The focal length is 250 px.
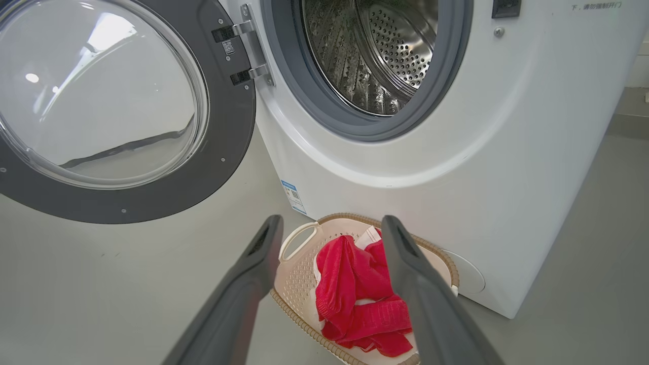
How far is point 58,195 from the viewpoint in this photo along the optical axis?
40.3cm

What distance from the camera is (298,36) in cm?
47.4

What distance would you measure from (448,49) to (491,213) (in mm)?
212

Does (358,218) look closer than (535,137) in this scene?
No

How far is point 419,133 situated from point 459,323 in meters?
0.34

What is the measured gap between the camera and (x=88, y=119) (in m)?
0.39

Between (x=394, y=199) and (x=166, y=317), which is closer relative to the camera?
(x=394, y=199)

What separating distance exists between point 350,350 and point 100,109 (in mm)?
589

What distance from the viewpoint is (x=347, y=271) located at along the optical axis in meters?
0.42

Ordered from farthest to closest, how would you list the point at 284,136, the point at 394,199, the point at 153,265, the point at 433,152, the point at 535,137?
1. the point at 153,265
2. the point at 284,136
3. the point at 394,199
4. the point at 433,152
5. the point at 535,137

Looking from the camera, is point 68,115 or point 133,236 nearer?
point 68,115

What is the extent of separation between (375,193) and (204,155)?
1.158ft

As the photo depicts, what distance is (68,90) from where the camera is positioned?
0.37 metres

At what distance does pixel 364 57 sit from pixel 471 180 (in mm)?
544

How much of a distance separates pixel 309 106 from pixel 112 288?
808mm

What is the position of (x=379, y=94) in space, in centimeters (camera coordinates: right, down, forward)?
(15.1, -30.6, 69.4)

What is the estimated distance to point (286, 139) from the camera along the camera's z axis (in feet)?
1.88

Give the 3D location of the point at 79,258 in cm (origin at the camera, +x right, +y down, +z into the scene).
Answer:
(-93.1, 20.6, 90.6)

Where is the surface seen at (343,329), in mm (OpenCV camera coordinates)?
(31, 221, 434)

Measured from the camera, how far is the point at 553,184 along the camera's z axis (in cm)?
25.7

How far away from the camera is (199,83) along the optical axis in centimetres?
44.5

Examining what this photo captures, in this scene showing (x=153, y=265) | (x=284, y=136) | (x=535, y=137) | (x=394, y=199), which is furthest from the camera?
(x=153, y=265)

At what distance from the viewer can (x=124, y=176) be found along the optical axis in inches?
17.77
